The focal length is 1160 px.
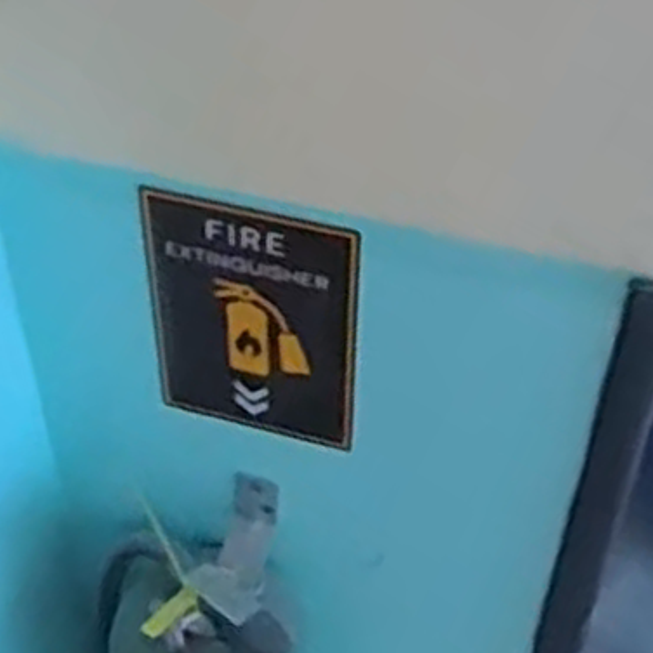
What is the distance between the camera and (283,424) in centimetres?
74.4

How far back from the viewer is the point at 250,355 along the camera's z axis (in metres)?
0.70

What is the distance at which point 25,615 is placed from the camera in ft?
2.98

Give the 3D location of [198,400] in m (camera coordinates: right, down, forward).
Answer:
(-0.082, 0.046, 0.750)

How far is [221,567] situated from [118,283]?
0.651 feet

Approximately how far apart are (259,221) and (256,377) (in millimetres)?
121

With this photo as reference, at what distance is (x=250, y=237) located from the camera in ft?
2.07

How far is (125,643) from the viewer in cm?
76.7

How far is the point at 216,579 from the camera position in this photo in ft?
2.54

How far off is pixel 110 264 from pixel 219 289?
10.5 cm

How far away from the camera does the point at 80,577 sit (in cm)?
91.5

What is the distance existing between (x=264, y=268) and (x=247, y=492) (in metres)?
0.22

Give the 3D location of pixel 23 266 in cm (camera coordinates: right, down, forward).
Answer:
(-18.8, -3.7, 71.5)

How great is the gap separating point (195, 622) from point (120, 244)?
0.25m

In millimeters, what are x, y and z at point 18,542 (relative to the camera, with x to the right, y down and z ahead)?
(-224, 155, 863)

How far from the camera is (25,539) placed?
0.86 meters

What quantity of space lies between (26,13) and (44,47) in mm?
25

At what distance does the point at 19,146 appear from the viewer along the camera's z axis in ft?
2.17
